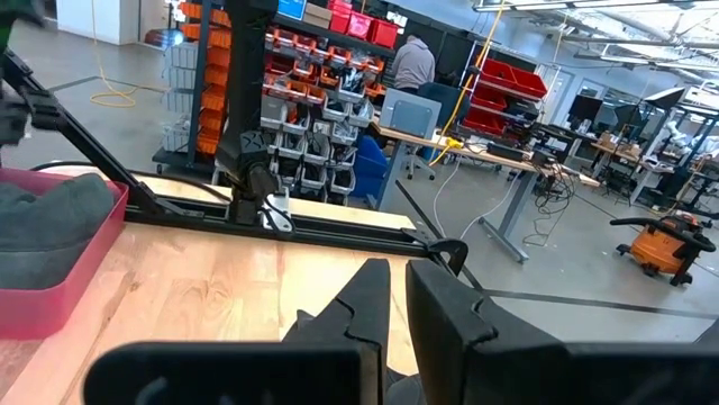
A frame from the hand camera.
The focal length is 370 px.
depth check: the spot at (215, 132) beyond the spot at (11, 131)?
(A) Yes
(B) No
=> (A) Yes
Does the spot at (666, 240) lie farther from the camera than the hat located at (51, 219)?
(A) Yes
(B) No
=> (A) Yes
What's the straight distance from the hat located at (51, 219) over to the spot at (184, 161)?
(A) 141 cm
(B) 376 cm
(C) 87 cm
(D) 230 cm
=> (D) 230 cm
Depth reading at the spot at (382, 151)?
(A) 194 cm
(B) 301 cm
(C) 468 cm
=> (B) 301 cm
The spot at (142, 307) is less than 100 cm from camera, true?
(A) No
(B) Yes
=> (B) Yes
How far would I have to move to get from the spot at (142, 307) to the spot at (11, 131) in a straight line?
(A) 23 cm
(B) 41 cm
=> (A) 23 cm
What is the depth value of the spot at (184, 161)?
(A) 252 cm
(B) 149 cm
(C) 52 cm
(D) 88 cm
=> (A) 252 cm
